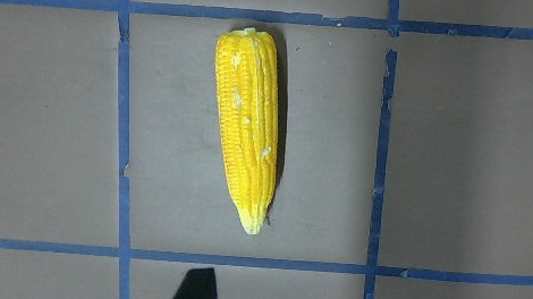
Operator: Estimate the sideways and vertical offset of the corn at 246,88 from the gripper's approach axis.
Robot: 0.082 m left; 0.030 m up
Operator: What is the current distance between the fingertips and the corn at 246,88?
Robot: about 0.283 m
